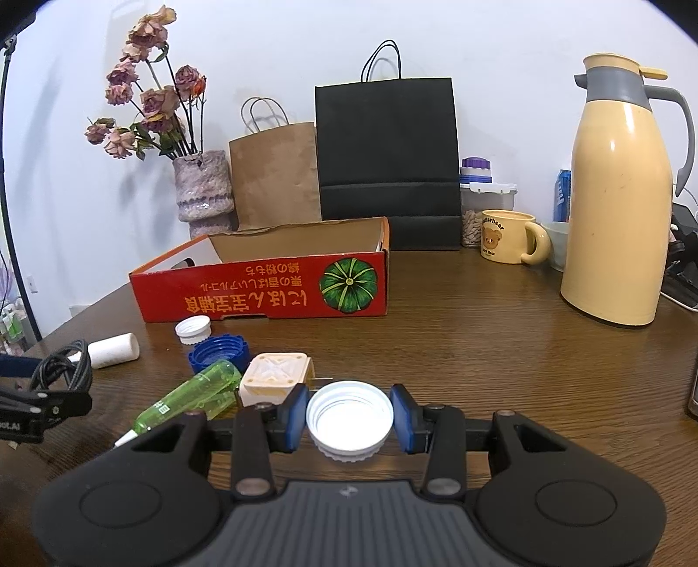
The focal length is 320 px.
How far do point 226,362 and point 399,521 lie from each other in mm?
198

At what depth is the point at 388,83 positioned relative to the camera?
459mm

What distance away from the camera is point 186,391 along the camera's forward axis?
7.48 inches

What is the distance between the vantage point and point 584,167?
0.839ft

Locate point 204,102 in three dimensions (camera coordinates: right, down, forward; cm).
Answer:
(-35.1, -51.3, 60.0)

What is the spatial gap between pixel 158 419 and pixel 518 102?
772 millimetres

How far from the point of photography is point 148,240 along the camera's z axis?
2.594 ft

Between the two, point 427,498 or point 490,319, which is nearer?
point 427,498

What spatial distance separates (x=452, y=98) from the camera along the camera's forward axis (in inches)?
17.55

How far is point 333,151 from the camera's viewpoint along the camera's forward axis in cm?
52.6

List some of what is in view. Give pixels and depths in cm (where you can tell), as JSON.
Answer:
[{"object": "bear mug", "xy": [508, 238], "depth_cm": 45.6}, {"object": "white screw cap", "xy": [349, 419], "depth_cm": 12.0}, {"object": "tall cream thermos", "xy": [620, 201]}]

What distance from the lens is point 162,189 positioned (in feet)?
2.357

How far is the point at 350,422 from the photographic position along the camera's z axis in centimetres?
11.9

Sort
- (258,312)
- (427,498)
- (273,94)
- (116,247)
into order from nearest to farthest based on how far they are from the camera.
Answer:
(427,498) < (258,312) < (273,94) < (116,247)

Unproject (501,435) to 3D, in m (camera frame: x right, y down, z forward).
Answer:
(0.040, 0.032, 0.075)

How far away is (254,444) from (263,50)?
2.617 ft

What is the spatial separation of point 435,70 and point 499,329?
22.05 inches

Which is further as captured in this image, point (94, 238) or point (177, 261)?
point (94, 238)
